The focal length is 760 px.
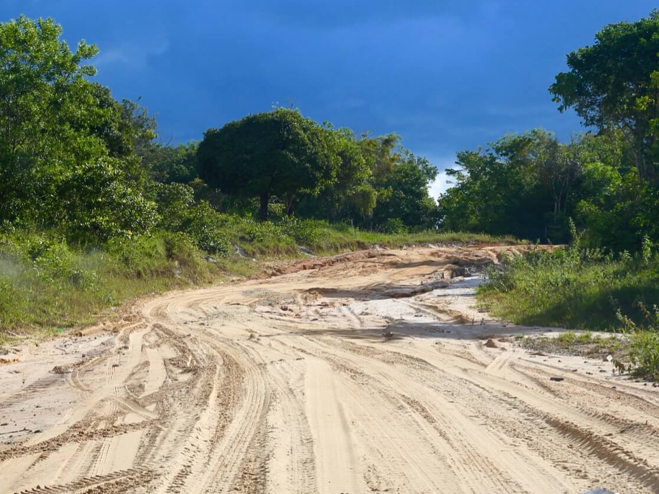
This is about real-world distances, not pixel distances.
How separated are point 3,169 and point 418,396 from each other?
59.6 ft

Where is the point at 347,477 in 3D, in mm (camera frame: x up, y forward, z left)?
(-1373, 4548, -101)

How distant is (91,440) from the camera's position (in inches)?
217

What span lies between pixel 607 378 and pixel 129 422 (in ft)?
16.1

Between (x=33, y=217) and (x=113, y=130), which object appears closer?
(x=33, y=217)

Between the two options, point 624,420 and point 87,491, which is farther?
point 624,420

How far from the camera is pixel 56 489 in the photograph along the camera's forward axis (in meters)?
4.31

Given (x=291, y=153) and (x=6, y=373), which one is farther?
(x=291, y=153)

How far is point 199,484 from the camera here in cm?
440

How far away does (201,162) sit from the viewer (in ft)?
132

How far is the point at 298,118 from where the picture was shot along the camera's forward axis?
128ft

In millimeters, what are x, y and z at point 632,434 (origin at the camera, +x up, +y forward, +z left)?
(-1336, 5600, -2135)

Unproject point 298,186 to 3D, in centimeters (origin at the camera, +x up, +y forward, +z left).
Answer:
(306, 3827, 160)

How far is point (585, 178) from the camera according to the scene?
44.7 meters

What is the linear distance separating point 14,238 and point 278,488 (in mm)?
15945

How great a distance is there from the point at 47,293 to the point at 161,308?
8.16 feet

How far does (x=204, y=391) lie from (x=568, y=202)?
135 ft

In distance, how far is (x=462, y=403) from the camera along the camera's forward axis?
6741 millimetres

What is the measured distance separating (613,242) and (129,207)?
1439 cm

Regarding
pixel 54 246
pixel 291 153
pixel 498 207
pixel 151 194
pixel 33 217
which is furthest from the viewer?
pixel 498 207

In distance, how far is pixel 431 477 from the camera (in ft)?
15.0

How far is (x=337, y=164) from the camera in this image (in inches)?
1567

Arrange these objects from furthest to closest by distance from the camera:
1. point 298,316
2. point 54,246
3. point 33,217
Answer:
point 33,217 → point 54,246 → point 298,316
